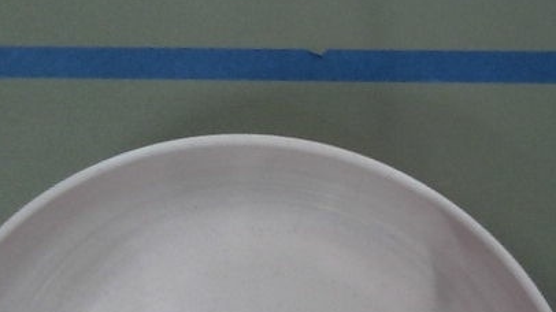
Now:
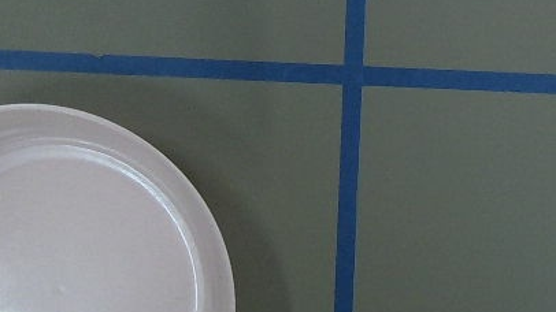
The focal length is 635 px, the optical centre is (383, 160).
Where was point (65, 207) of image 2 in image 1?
[264, 308]
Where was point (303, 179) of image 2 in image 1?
out of view
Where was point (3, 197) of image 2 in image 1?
[159, 296]
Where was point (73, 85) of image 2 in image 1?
[274, 103]
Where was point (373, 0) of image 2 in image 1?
out of view
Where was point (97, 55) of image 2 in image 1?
[315, 51]
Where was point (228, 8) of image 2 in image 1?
out of view
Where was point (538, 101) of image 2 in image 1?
out of view
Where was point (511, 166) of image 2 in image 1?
out of view
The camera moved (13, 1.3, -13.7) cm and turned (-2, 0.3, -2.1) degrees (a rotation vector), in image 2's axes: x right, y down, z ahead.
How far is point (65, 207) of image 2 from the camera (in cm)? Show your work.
Match in image 1: (264, 308)
Lens distortion: small
Without the rotation = (264, 308) rotated by (2, -0.3, 2.1) degrees = (257, 280)
Disparity in x = 257 − 65 = 192 px
Pixels from centre = 257 − 383 = -126 px
Depth = (focal length × move right − pixels from centre × move ahead) ÷ disparity = (635 × 13 − (-126) × (-13.7)) ÷ 192 = (8255 − 1726.2) ÷ 192 = 6528.8 ÷ 192 = 34.0 cm
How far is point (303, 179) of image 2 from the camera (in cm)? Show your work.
Match in image 1: out of view, so can't triangulate
Depth by eye ≈ 33.9 cm
